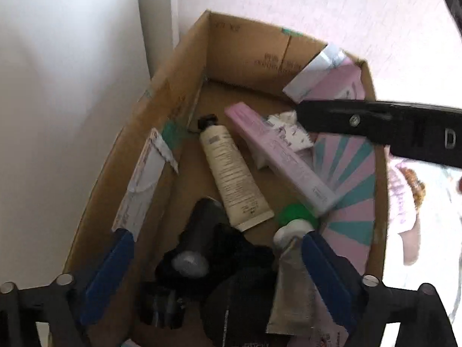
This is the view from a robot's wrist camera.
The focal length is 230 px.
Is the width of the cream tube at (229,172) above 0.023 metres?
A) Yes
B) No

A)

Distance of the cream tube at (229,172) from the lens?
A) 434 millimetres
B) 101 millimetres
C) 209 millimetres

C)

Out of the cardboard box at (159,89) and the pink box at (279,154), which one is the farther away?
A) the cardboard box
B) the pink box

B)

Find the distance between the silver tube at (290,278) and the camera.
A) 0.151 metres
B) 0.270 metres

A)

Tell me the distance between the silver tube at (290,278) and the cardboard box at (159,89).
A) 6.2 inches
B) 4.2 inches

A)

